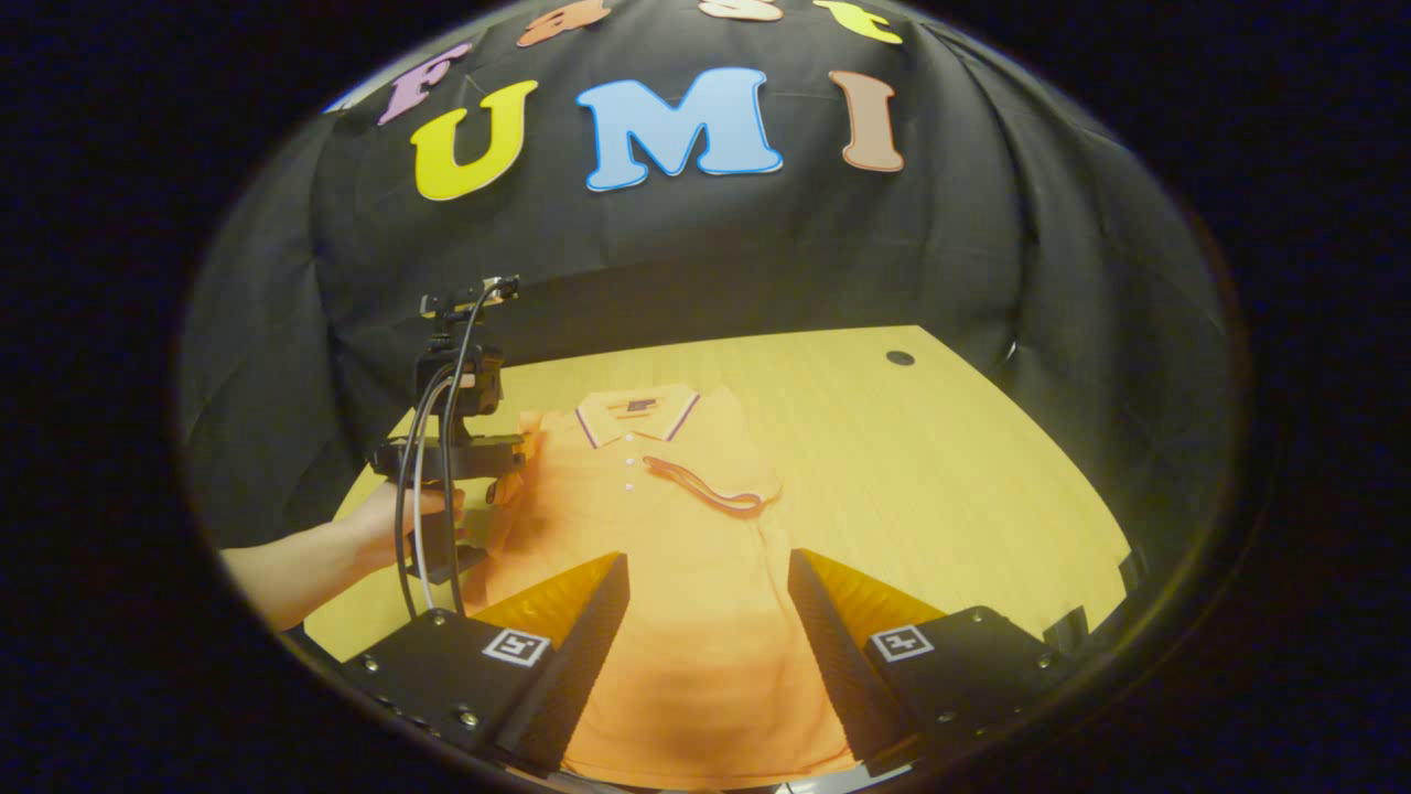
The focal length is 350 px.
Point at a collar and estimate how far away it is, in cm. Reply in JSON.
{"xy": [664, 404], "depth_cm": 47.7}
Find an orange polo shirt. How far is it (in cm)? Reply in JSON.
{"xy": [644, 483], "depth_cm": 36.5}
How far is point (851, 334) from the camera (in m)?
0.649
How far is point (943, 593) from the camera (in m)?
0.221
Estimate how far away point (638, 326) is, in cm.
64.1
